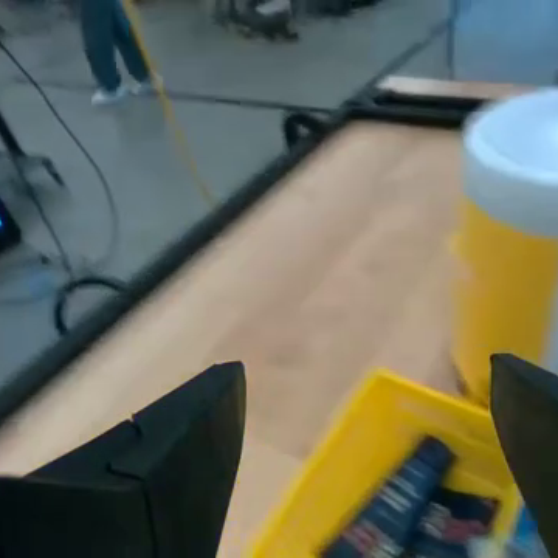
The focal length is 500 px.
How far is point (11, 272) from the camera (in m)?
2.167
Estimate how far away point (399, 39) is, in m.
3.825
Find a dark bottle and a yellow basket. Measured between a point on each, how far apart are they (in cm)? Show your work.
Dark bottle: pixel (378, 533), depth ≈ 30.2 cm
Yellow basket: pixel (396, 411), depth ≈ 34.9 cm
Difference across the image ≈ 6.5 cm
Depth difference = 34.9 − 30.2 = 4.7 cm
Distance = √(difference across the image² + depth difference²) = √(6.5² + 4.7²) = 8.0 cm
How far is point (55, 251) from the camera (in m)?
2.241
